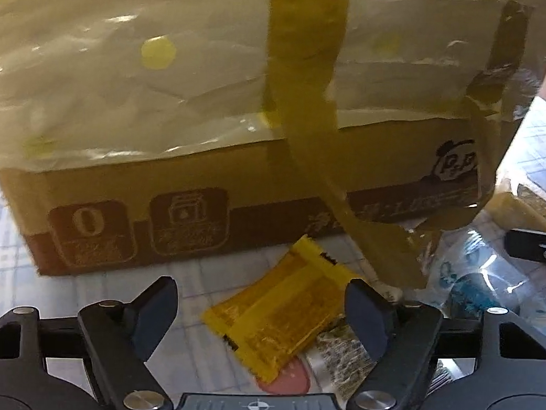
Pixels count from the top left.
Query: Is the yellow packet at [285, 323] more than 62 millimetres in width? Yes or no?
Result: no
Query: The big box at [214, 48] is how far from the camera?
Result: about 123 millimetres
Query: Please report the distance between the lens and the yellow packet at [285, 323].
Result: about 182 millimetres
Query: Based on this photo, what's the distance between the big box at [214, 48] and the yellow packet at [285, 323]?
Result: about 129 millimetres
